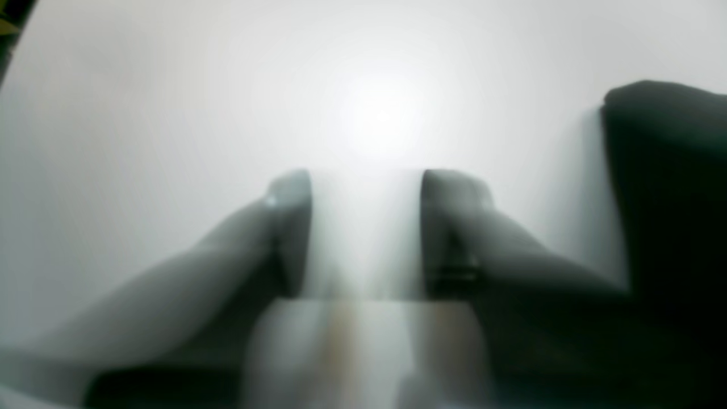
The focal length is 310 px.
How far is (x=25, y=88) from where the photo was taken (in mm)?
233
